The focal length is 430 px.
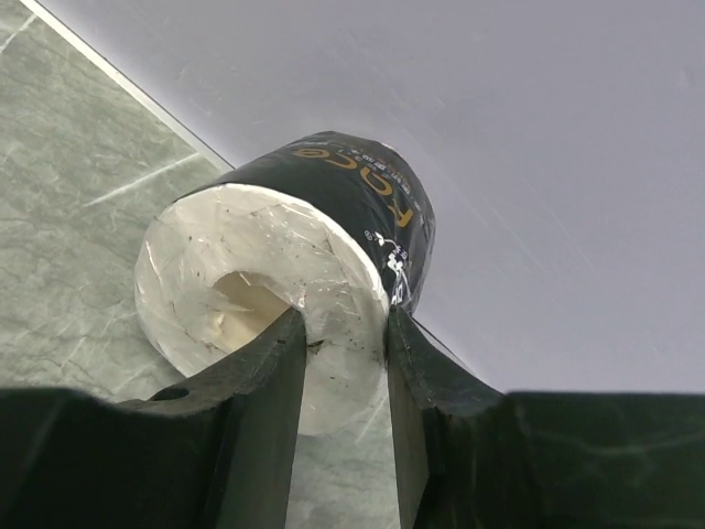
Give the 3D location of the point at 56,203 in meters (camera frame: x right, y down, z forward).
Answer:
(-0.130, -0.025, 0.183)

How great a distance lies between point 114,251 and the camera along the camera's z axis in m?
0.194

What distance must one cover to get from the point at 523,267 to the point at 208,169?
180 millimetres

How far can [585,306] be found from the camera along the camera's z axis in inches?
9.52

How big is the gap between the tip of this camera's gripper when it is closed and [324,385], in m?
0.024

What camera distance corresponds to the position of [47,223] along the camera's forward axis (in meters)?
0.179

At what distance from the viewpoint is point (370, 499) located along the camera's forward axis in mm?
251

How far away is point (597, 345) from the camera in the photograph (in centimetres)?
26.5

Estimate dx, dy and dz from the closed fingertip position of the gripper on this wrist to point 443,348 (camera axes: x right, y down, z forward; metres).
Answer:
(0.068, 0.047, 0.179)

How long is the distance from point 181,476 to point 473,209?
188 mm

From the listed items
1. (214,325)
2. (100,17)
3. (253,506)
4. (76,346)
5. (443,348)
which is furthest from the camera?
(443,348)

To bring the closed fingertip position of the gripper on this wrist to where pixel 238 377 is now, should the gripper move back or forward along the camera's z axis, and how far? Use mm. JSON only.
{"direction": "back", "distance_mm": 65}

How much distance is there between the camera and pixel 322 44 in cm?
17.4

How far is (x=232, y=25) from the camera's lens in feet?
0.594

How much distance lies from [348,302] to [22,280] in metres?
0.136

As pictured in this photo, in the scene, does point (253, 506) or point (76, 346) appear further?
point (76, 346)

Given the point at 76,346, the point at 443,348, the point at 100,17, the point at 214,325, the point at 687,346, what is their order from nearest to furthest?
the point at 214,325 < the point at 76,346 < the point at 100,17 < the point at 687,346 < the point at 443,348

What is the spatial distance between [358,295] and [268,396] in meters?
0.052

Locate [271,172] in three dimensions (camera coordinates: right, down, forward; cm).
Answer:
(-2.8, -2.8, 13.6)

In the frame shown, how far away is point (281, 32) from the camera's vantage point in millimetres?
176

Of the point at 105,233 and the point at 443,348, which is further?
the point at 443,348

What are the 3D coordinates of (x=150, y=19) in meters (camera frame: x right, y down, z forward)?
(-0.095, -0.109, 0.192)

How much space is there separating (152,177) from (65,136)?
0.039 metres

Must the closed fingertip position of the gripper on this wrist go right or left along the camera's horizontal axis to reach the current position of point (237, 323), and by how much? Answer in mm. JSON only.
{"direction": "left", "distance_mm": 36}

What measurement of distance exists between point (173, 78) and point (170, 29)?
0.089ft

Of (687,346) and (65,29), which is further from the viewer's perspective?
(687,346)

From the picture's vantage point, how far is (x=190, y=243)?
0.447 ft
